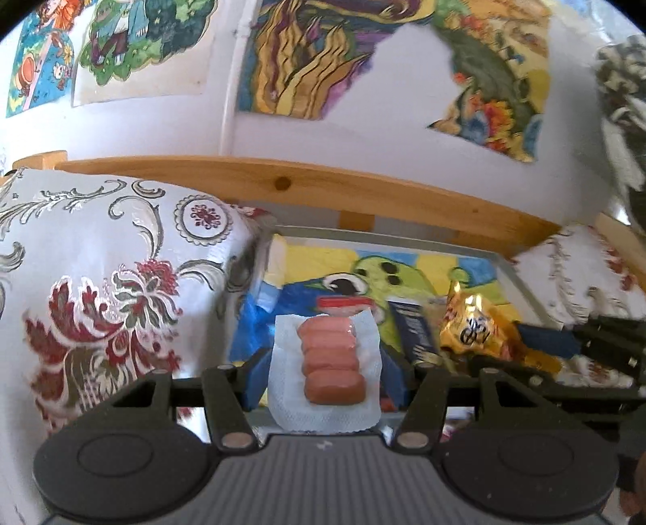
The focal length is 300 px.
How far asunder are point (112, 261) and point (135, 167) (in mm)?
198

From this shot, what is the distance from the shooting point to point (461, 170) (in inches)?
17.65

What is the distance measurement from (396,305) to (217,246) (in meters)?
0.205

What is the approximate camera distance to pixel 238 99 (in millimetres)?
363

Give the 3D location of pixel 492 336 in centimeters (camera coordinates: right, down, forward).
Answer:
(10.5, 3.5, 16.5)

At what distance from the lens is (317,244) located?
0.394 metres

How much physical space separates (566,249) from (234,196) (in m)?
0.488

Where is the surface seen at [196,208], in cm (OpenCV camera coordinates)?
(-13.6, -7.5, 28.9)

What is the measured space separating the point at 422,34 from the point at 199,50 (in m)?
0.342

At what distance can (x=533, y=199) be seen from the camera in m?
0.481

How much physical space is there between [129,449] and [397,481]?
0.186 ft

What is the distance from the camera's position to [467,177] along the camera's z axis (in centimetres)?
45.6

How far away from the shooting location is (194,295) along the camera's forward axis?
0.789ft

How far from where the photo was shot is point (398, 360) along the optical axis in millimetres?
130

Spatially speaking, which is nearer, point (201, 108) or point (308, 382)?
point (308, 382)

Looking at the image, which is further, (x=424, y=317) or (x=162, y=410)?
(x=424, y=317)

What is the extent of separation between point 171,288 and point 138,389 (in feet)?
0.551

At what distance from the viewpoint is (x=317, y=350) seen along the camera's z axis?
0.498 ft

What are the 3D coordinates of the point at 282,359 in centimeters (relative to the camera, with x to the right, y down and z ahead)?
(-2.3, 4.1, 15.1)

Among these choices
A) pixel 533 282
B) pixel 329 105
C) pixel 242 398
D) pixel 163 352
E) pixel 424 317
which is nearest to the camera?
pixel 242 398

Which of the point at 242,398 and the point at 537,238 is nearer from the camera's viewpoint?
the point at 242,398

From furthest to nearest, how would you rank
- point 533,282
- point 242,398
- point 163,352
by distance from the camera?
point 533,282, point 163,352, point 242,398

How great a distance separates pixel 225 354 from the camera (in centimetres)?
24.6
